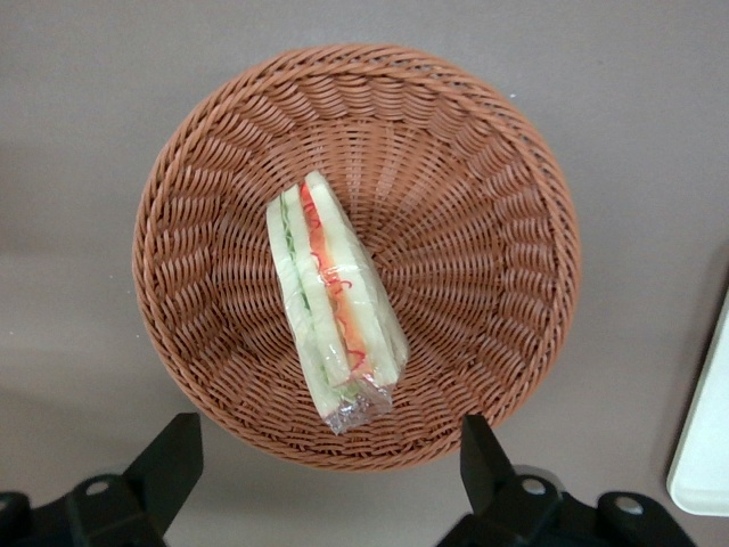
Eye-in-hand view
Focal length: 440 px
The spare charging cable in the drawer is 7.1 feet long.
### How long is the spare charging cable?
7.1 feet

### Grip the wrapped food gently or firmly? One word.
Gently

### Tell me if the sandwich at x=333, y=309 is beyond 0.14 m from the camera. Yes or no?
yes

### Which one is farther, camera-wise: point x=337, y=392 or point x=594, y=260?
point x=594, y=260

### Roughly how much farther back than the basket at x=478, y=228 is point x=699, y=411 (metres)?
0.059 m

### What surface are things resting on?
They are resting on a plain, smooth grey surface.

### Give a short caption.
Wrapped sandwich in a wicker basket

